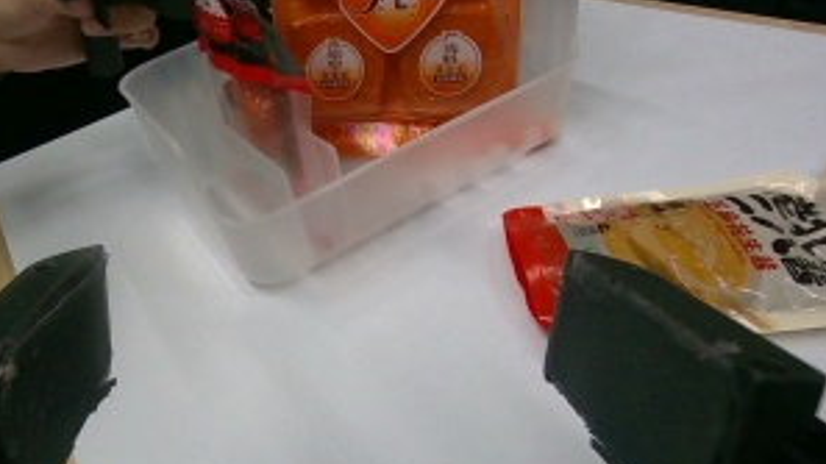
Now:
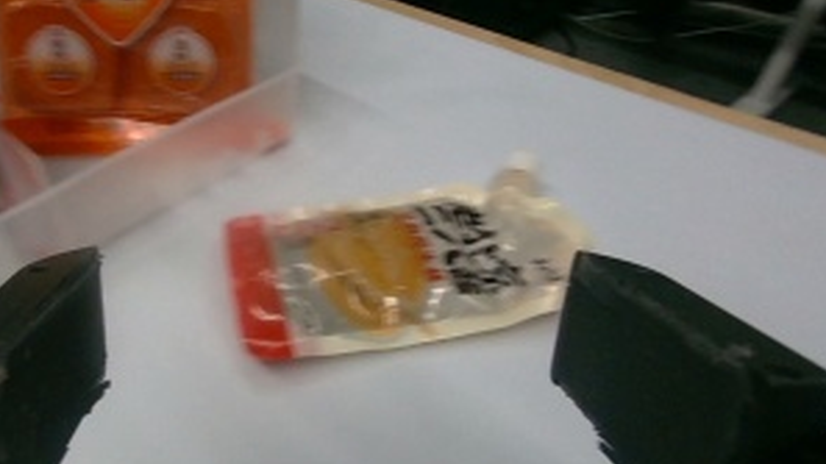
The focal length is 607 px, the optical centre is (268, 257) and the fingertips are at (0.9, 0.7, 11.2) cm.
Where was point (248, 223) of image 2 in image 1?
[528, 214]
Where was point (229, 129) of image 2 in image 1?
[497, 127]
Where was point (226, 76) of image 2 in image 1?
[494, 76]
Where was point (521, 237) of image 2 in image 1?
out of view
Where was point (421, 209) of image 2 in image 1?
[735, 198]
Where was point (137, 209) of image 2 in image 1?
[410, 202]
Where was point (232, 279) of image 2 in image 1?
[517, 265]
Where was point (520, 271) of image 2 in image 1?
out of view
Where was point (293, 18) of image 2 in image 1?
[568, 14]
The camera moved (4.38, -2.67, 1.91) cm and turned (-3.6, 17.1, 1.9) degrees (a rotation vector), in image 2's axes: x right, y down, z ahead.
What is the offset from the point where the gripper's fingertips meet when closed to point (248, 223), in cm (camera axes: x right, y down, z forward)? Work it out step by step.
Match in image 1: (528, 214)
Lens distortion: small
Corrected for the turn = (528, 214) rotated by (3.6, -17.1, -1.9) degrees = (332, 175)
Parallax in x = 332 - 248 = 84 px
Pixels from centre = 332 - 268 = 64 px
Depth = (focal length * move right - pixels from centre * move ahead) / parallax = (607 * 4.38 - 64 * 1.91) / 84 = (2658.66 - 122.24) / 84 = 2536.42 / 84 = 30.2 cm
Right of the camera = (x - centre x) * depth / focal length = (248 - 268) * 30.2 / 607 = -1.0 cm
Down from the camera = (y - centre y) * depth / focal length = (223 - 257) * 30.2 / 607 = -1.7 cm
From the fingertips = (right, down, depth) - fingertips = (-1.0, -1.7, 30.2) - (0.9, 0.7, 11.2) = (-1.9, -2.4, 19.0) cm
Would the fingertips close on that exact spot? no
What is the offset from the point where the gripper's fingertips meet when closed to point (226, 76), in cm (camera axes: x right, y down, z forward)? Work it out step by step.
Match in image 1: (494, 76)
Lens distortion: small
Corrected for the turn = (494, 76) rotated by (3.6, -17.1, -1.9) degrees = (299, 42)
Parallax in x = 299 - 226 = 73 px
Pixels from centre = 299 - 268 = 31 px
Depth = (focal length * move right - pixels from centre * move ahead) / parallax = (607 * 4.38 - 31 * 1.91) / 73 = (2658.66 - 59.21) / 73 = 2599.45 / 73 = 35.6 cm
Right of the camera = (x - centre x) * depth / focal length = (226 - 268) * 35.6 / 607 = -2.5 cm
Down from the camera = (y - centre y) * depth / focal length = (76 - 257) * 35.6 / 607 = -10.6 cm
From the fingertips = (right, down, depth) - fingertips = (-2.5, -10.6, 35.6) - (0.9, 0.7, 11.2) = (-3.4, -11.3, 24.4) cm
Would the fingertips close on that exact spot? no
